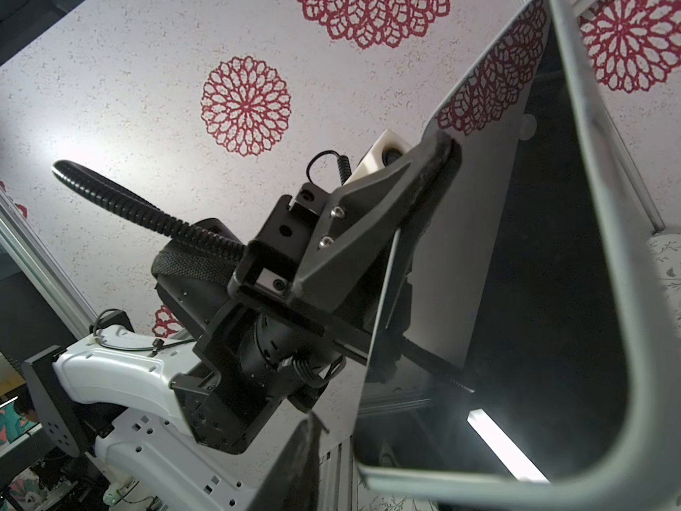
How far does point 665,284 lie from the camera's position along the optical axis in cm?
45.9

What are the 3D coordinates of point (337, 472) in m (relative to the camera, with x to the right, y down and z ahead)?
(-0.001, 0.392, 0.649)

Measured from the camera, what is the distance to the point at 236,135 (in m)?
0.660

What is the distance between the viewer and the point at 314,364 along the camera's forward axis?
18.8 centimetres

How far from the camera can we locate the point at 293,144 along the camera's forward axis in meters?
0.656

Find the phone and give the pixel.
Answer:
[546, 294]

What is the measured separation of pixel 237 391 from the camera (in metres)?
0.227

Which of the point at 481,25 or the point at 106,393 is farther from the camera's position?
the point at 481,25

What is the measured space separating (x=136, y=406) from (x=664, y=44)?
0.806m

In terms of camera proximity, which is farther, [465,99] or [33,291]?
[33,291]

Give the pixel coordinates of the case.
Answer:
[661,381]

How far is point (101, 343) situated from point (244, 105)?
461 mm

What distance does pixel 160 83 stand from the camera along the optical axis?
0.656 metres

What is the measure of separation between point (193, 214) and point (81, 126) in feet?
0.809

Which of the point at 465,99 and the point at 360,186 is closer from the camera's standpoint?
the point at 465,99

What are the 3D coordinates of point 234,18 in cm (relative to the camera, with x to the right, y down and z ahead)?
(-19.2, -41.0, 63.3)

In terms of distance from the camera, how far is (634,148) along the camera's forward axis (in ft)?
1.870

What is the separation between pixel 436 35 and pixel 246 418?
679mm

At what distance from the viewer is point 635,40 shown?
0.467 m
